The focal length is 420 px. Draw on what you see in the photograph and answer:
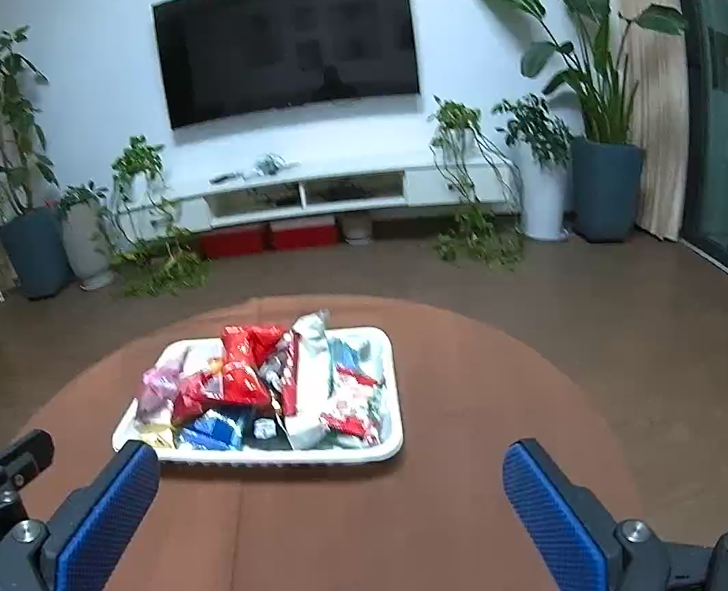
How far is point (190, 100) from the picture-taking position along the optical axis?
1818mm

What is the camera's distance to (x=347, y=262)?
1.91m

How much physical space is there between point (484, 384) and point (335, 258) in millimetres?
1593

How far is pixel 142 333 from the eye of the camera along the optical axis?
59.03 inches

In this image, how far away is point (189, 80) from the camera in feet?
5.80

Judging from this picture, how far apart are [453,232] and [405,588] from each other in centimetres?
193.1

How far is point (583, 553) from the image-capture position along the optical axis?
6.2 cm

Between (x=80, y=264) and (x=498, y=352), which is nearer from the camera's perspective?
(x=498, y=352)

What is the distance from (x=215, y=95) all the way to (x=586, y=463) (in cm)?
212.1

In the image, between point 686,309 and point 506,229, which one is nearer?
point 686,309

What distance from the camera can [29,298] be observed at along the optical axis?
196.3 centimetres

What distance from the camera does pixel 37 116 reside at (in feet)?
5.55

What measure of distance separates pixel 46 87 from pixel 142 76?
25.52 inches

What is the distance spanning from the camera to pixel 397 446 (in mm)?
305

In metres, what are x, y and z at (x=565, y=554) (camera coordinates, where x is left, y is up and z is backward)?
(-0.044, -0.054, -0.069)

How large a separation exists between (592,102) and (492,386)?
76.90 inches

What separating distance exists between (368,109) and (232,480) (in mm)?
1969

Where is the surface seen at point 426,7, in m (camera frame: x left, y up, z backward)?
(-0.340, 1.452, -1.728)

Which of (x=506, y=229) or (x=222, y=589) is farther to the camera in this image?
(x=506, y=229)

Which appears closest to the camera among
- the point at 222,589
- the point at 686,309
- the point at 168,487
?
the point at 222,589

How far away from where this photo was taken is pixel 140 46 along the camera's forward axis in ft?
5.44

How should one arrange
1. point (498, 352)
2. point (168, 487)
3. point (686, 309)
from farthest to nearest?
point (686, 309) → point (498, 352) → point (168, 487)

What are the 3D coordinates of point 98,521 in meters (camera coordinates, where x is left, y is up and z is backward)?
(0.055, -0.047, -0.065)
